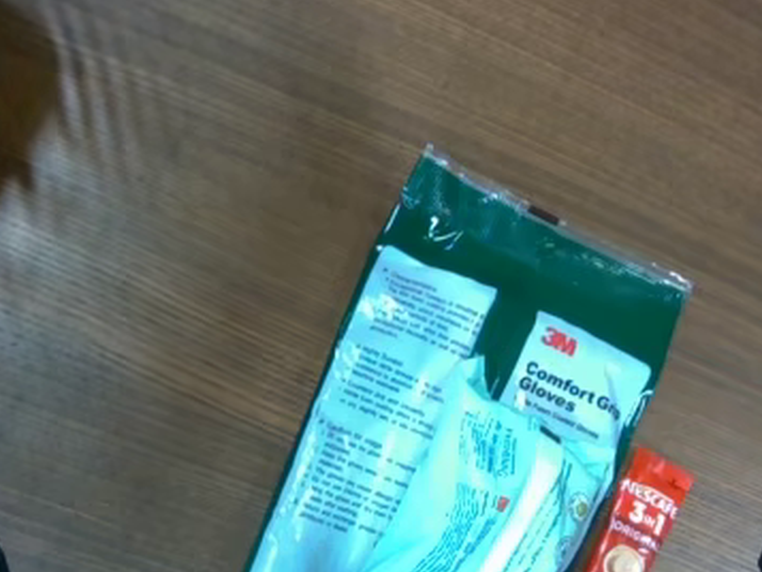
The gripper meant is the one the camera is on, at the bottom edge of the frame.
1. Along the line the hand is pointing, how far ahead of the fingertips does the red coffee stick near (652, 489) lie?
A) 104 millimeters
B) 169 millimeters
B
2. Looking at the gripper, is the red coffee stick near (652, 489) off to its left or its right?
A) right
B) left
A
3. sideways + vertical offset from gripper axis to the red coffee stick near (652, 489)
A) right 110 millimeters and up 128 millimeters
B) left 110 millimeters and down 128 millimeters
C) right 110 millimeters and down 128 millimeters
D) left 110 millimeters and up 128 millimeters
C
